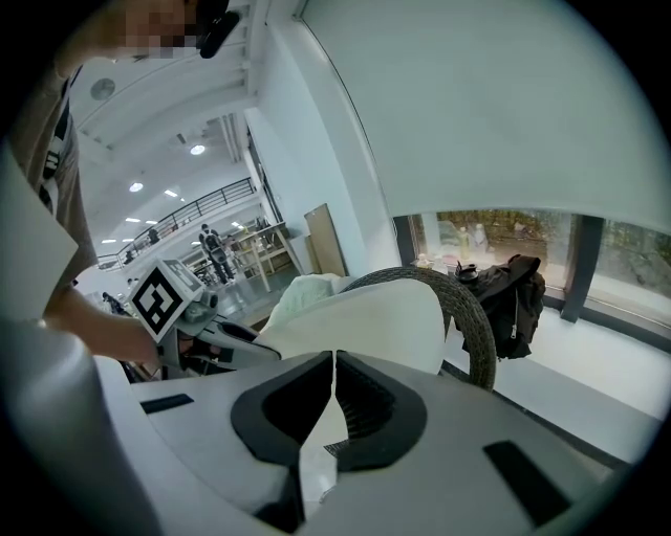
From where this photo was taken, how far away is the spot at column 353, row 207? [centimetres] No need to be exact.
Around 81 centimetres
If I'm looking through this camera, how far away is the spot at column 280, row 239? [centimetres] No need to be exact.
Around 185 centimetres
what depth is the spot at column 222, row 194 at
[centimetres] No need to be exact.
Around 505 centimetres
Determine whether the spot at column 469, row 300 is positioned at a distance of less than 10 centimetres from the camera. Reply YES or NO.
NO
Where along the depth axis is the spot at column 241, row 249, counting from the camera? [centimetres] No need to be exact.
Around 303 centimetres
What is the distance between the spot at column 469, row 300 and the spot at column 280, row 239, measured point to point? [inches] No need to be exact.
Around 75 inches
